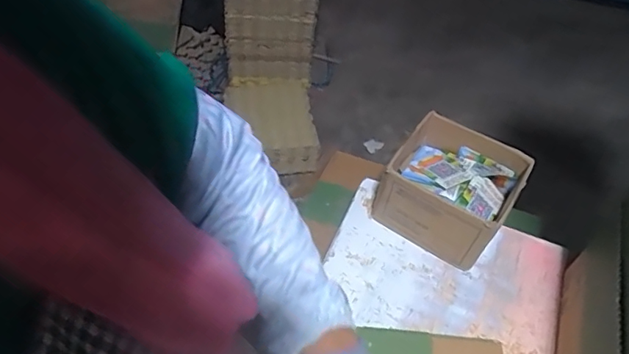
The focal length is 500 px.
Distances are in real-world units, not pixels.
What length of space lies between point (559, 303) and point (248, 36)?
1293mm

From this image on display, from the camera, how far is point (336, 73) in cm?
203.5

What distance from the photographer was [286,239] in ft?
1.316

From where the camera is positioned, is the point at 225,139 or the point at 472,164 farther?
the point at 472,164

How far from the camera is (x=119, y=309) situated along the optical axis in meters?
0.241

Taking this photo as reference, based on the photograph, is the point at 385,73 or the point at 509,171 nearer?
the point at 509,171

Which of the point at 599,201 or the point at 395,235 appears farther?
the point at 599,201

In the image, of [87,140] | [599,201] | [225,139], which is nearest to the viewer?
[87,140]

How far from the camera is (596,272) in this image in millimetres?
640

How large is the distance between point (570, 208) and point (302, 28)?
1.192 metres

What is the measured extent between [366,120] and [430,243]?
48.23 inches

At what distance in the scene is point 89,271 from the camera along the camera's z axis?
22.4 cm

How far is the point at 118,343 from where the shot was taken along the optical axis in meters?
0.253

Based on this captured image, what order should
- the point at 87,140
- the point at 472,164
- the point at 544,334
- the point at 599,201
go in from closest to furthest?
the point at 87,140, the point at 544,334, the point at 472,164, the point at 599,201

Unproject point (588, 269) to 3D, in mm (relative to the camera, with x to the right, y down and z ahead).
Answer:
(353, 120, 650)

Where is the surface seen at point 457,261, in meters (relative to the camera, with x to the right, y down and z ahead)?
(0.202, 0.119, 0.711)

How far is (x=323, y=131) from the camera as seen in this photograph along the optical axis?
1.848 m

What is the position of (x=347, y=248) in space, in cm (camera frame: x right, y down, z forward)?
(4.8, 10.5, 74.0)

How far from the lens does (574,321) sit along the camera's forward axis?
0.642 meters

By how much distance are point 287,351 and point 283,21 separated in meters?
1.412

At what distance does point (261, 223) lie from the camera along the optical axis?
1.309ft

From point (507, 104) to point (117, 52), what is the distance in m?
1.972

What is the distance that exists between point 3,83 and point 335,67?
190.8 cm
